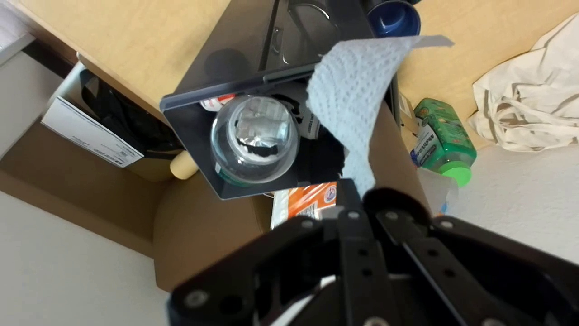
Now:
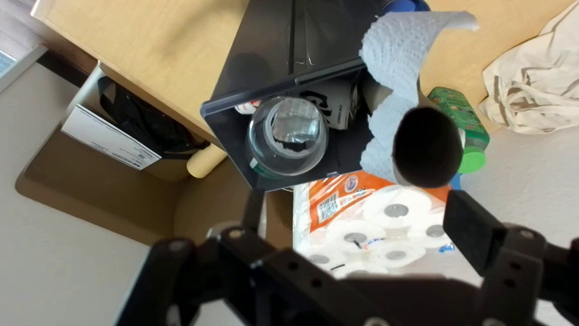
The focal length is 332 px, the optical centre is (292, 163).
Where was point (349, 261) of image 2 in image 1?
hidden
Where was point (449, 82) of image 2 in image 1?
[439, 93]
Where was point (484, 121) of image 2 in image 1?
[472, 136]
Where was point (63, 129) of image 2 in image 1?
[43, 121]
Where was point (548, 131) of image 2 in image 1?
[537, 150]
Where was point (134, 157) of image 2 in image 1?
[116, 154]
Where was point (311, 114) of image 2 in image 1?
[280, 115]
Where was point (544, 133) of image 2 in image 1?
[533, 152]
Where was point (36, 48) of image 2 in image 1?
[23, 36]
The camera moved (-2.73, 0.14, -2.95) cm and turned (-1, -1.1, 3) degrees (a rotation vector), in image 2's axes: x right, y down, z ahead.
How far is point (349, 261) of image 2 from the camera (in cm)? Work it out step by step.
Same point in image 1: hidden, so can't triangulate
Depth by eye ≈ 68.2 cm
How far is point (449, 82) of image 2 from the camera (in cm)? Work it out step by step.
Same point in image 1: (439, 93)
Lens distortion: small
Without the rotation = (439, 93) rotated by (1, 1.1, -3) degrees = (443, 78)
Shift in x = 443 − 449 = -6 px, too small to triangulate
Depth by eye ≈ 72.7 cm
